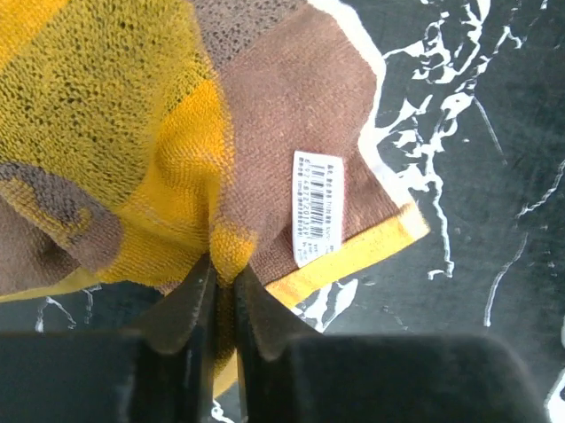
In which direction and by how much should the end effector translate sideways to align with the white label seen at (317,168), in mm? It comes to 30mm to the right.
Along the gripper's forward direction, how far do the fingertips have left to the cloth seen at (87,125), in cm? Estimated 1.0cm.
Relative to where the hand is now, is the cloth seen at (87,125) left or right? Left, judging by the image.
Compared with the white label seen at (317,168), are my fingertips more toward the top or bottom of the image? The fingertips are nearer the bottom of the image than the white label seen at (317,168).
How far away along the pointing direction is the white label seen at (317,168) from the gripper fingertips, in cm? Close to 1.1cm.
